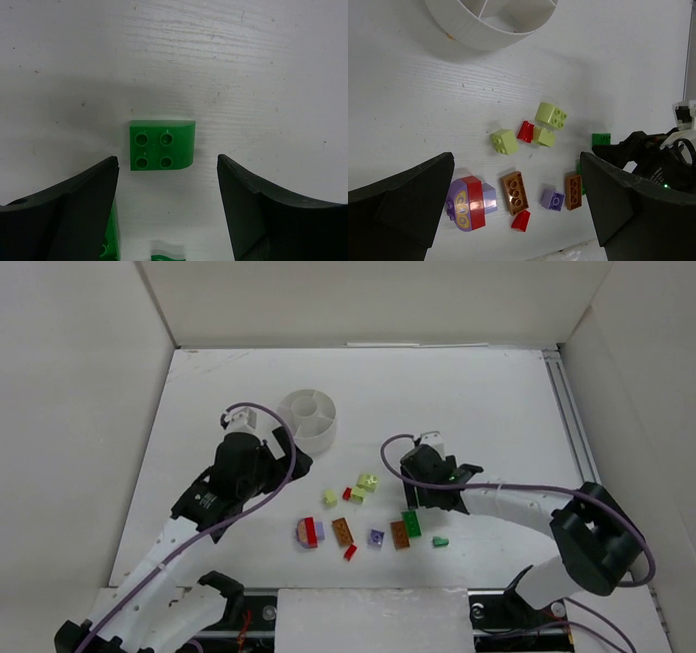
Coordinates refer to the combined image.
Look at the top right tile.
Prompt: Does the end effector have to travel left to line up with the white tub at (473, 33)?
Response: Yes.

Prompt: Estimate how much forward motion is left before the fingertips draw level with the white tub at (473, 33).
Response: Looks like 14.5 centimetres.

